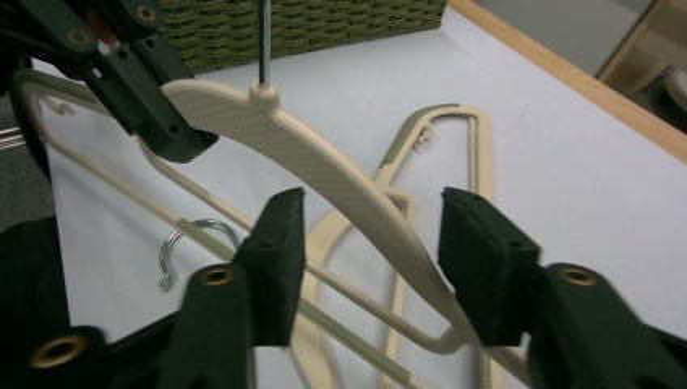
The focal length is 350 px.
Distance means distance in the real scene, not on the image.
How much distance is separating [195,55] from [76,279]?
0.22 meters

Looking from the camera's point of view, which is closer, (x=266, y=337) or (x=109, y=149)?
(x=266, y=337)

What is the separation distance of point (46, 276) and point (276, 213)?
0.33m

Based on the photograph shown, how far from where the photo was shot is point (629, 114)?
1.356 ft

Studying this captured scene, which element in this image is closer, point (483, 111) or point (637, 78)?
point (483, 111)

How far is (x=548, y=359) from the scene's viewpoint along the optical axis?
0.214 ft

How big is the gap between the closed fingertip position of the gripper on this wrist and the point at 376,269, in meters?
0.13

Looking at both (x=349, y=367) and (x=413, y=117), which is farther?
(x=413, y=117)

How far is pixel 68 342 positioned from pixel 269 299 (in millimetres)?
33

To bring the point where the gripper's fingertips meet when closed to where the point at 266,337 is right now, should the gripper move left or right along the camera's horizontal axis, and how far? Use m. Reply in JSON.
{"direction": "left", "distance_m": 0.025}

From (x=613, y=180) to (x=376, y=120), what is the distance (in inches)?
8.49

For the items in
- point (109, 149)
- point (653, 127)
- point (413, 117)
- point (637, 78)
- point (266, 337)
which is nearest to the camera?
point (266, 337)

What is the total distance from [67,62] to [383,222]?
10.9 centimetres

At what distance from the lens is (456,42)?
0.44 metres

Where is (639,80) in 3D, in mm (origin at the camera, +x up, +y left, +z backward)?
(479, -1244, -1468)

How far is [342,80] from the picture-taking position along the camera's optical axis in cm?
36.0

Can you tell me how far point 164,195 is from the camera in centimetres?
24.9

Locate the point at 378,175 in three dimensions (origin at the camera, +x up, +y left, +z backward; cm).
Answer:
(1.4, -2.7, -27.1)

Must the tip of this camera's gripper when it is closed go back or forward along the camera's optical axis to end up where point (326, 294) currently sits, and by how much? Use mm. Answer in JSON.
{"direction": "forward", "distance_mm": 104}

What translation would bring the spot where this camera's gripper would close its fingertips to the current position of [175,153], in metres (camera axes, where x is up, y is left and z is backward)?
(0.021, 0.068, -0.011)

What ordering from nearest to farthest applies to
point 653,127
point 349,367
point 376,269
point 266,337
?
point 266,337
point 349,367
point 376,269
point 653,127

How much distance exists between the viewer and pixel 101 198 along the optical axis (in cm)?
24.2

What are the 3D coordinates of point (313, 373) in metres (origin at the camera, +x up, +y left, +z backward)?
(-0.095, 0.016, -0.185)

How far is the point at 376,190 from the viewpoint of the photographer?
93 mm

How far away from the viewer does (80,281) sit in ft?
0.67

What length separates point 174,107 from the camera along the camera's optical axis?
0.12 m

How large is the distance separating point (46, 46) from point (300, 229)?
0.317 ft
